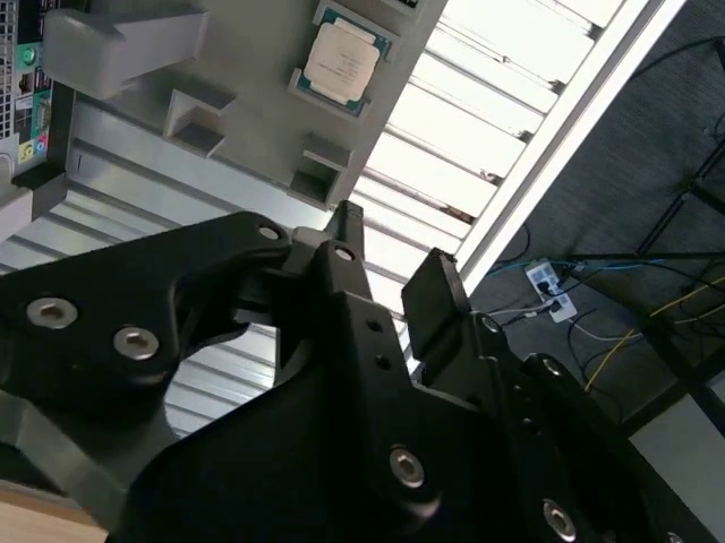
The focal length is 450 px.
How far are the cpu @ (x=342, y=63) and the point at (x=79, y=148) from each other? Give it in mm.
~229 millimetres.
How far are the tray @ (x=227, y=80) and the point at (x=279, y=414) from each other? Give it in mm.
~311 millimetres.
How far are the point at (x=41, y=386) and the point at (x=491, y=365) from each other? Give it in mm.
~82 millimetres.
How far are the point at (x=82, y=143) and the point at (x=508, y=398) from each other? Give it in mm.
~393 millimetres.
